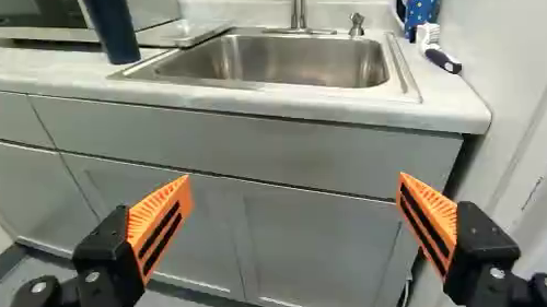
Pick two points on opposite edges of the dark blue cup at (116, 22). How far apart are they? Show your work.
Real size: about 8.3 cm
Edge pixels: (95, 29), (131, 18)
Size in pixels = sqrt((131 - 95)^2 + (29 - 18)^2) = 38 px
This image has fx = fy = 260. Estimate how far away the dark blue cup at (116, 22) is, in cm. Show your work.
Depth = focal length * real size / size in pixels = 260 * 8.3 / 38 = 56.8 cm
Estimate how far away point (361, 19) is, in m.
0.84
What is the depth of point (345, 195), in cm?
55.2
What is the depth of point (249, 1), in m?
0.98
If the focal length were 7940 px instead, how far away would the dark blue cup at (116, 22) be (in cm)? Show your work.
Depth = focal length * real size / size in pixels = 7940 * 8.3 / 38 = 1734.3 cm
